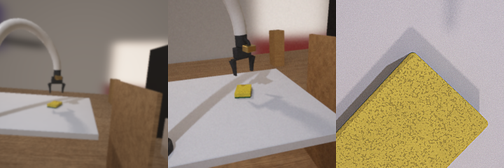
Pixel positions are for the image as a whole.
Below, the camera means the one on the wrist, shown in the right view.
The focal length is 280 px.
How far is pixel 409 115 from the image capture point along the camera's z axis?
0.182 m

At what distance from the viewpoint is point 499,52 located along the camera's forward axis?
203mm

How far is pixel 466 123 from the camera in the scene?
7.29 inches

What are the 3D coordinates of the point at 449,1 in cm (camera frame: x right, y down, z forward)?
(2.1, -5.9, 19.6)

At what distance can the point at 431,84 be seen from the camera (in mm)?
180

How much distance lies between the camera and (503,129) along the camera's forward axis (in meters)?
0.213

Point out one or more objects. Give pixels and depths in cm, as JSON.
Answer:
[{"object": "sponge", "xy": [397, 140], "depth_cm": 18.5}]

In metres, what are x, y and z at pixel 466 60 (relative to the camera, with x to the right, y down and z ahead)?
(0.034, -0.017, 0.203)

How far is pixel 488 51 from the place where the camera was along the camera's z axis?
203mm

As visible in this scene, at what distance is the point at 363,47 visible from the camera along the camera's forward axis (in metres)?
0.198

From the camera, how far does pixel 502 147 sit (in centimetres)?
21.5
